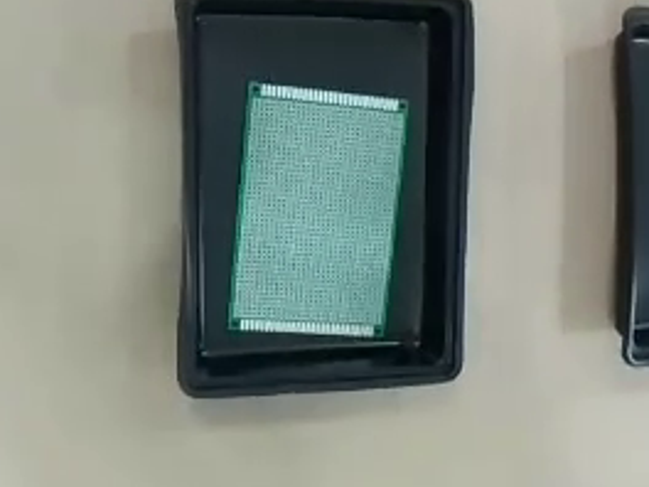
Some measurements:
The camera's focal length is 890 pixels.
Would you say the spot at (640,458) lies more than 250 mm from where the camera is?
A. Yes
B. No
A
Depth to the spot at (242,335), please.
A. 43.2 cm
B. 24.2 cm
A
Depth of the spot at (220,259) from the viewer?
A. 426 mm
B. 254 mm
A
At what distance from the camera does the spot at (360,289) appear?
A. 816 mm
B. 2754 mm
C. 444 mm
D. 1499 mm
C
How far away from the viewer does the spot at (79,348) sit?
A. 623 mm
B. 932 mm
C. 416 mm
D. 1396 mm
C
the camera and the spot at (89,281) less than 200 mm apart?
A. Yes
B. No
B
